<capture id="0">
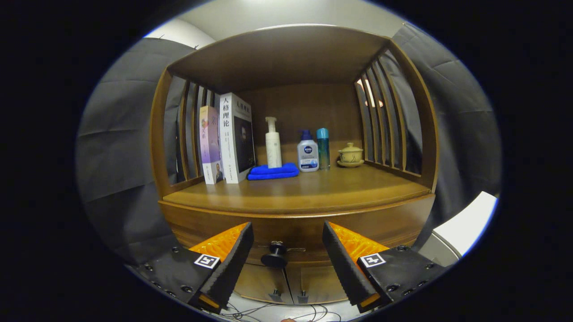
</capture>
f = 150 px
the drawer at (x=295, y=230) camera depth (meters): 0.183
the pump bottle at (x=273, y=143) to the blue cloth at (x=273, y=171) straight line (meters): 0.103
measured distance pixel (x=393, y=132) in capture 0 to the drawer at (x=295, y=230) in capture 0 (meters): 0.328
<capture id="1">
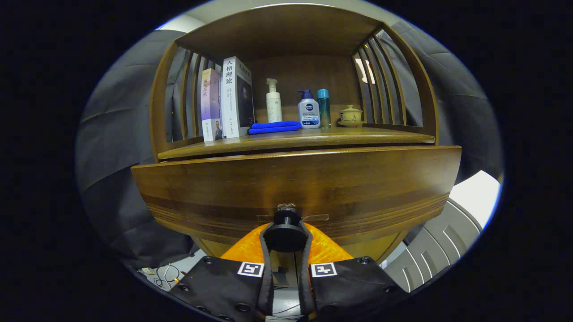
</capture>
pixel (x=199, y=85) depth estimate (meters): 0.297
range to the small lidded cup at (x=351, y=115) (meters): 0.393
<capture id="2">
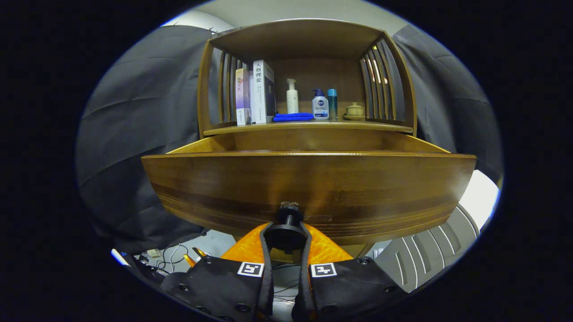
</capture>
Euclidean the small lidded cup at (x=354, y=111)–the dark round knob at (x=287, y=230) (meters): 0.534
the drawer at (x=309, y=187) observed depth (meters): 0.131
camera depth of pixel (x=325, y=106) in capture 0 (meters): 0.485
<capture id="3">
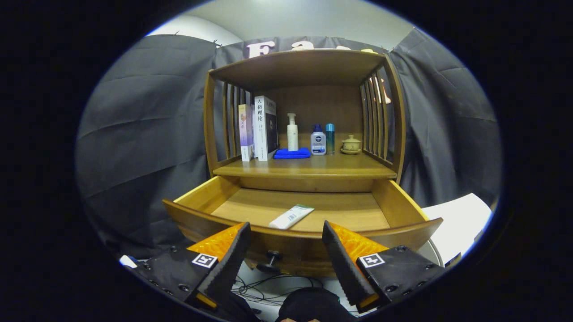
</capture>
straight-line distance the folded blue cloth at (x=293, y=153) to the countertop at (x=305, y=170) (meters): 0.177
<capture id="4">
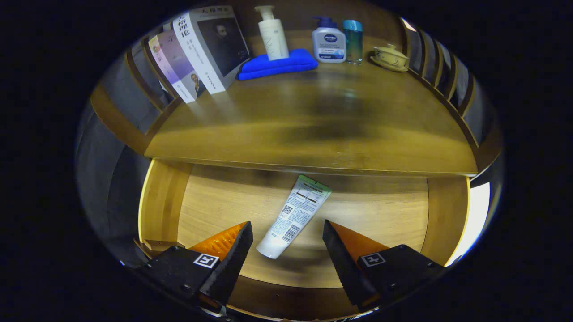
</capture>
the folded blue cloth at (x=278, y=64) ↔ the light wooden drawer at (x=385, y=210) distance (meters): 0.319
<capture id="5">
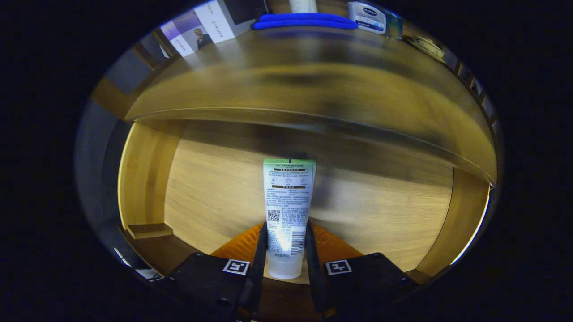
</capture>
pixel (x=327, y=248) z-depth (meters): 0.085
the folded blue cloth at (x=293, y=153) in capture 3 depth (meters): 0.533
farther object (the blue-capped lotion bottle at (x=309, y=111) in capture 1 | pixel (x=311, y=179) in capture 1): blue-capped lotion bottle at (x=309, y=111) in capture 1
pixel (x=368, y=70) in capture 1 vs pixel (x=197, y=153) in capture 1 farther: pixel (x=368, y=70) in capture 1
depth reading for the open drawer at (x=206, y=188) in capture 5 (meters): 0.186
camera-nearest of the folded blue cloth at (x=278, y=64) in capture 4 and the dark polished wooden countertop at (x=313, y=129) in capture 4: dark polished wooden countertop
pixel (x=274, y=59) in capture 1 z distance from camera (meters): 0.420
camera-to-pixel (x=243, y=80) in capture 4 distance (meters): 0.205
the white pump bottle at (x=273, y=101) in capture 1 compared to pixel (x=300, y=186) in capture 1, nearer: pixel (x=300, y=186) in capture 1
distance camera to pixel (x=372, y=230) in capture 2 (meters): 0.139
